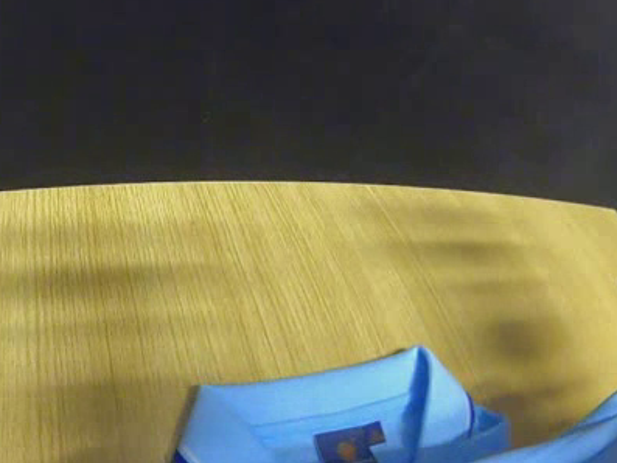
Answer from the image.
Looking through the camera, point 255,198 is about 0.376 m away.
The 3D distance between point 383,159 and point 456,269 comes to 0.112 m.
The extra depth of point 456,269 over point 510,364 is 0.055 m.
For point 34,58 versus point 327,344, the deeper object is point 327,344.
